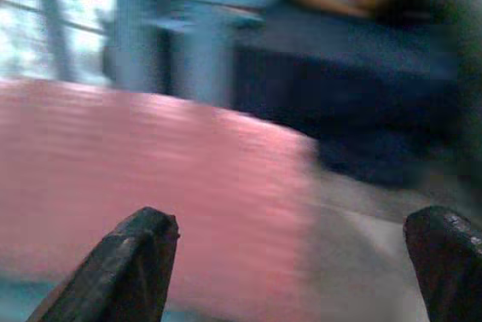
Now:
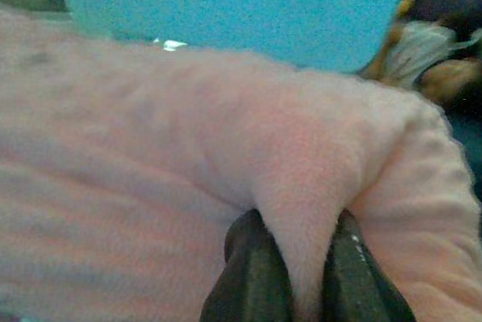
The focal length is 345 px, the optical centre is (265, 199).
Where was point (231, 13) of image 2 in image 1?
out of view
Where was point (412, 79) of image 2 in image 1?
out of view
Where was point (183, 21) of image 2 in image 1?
out of view
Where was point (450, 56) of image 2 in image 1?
out of view
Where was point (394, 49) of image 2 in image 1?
out of view
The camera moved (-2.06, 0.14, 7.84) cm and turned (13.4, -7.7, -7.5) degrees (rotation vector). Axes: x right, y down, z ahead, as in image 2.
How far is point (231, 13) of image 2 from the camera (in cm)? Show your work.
Same point in image 1: out of view, so can't triangulate
Estimated depth ≈ 31.6 cm
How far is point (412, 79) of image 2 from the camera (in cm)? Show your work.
Same point in image 1: out of view, so can't triangulate
Estimated depth ≈ 99.3 cm
